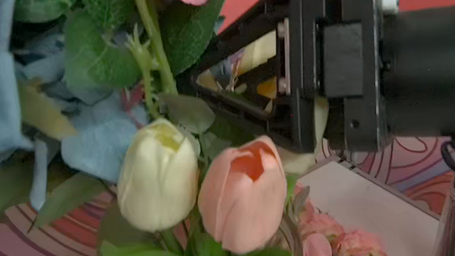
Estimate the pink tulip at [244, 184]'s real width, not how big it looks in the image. 35 mm.
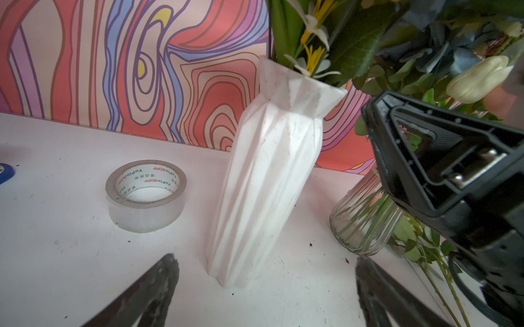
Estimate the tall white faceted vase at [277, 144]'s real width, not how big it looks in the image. 67 mm.
